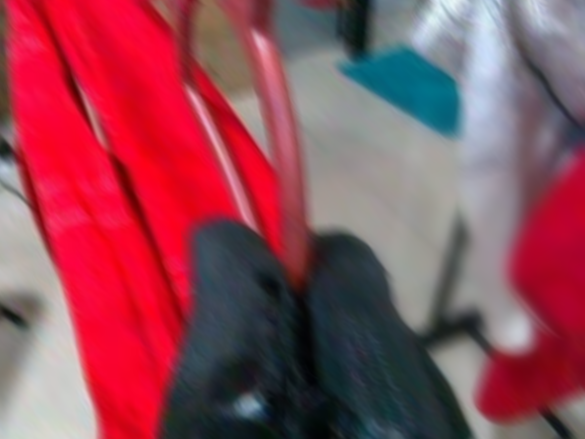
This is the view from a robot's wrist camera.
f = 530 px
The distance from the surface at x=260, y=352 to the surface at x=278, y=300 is 1cm.
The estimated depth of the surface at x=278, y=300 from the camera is 7cm.
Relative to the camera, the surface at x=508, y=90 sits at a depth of 46cm.
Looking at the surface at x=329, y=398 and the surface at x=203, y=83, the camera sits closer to the surface at x=329, y=398.
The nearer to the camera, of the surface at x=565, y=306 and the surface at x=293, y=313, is the surface at x=293, y=313.
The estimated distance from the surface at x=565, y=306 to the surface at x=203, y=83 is 34cm.
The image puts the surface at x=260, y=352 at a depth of 6cm.
